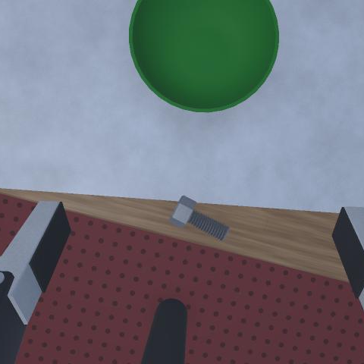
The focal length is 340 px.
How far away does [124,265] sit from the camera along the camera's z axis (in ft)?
3.20

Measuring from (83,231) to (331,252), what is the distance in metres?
0.77

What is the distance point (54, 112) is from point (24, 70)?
4.8 cm

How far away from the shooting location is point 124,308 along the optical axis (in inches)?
38.48

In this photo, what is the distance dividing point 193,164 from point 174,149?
2.3 cm

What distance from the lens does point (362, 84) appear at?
0.33 metres

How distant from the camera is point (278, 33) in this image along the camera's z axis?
0.29 metres

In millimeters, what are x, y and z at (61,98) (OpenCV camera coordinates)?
(-116, -80, 339)

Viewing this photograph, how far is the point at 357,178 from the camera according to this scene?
329 millimetres

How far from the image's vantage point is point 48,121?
1.115 ft

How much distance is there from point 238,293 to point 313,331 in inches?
9.44

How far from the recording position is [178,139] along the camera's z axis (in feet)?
1.10

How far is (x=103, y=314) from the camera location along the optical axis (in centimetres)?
98.0

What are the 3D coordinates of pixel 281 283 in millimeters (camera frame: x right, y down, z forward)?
(281, 286, 958)
